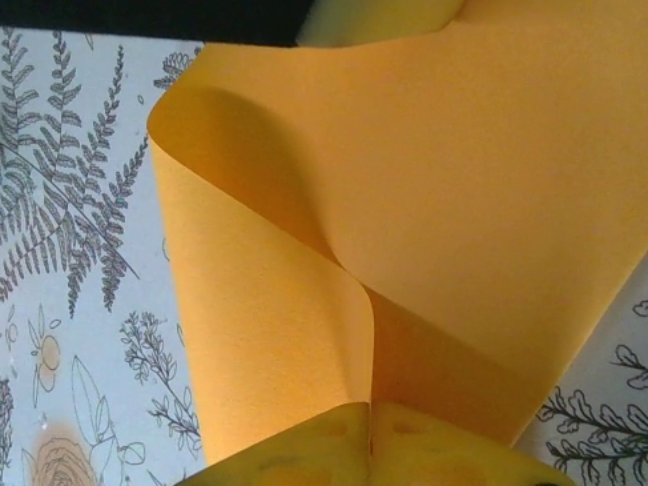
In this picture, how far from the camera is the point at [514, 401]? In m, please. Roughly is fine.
0.08 meters
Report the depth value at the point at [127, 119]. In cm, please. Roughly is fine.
14 centimeters
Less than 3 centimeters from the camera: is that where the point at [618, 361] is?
No
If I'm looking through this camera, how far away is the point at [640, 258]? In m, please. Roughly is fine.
0.07 meters
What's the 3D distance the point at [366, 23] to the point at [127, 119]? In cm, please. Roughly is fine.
10 centimeters
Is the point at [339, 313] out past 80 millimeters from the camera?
Yes
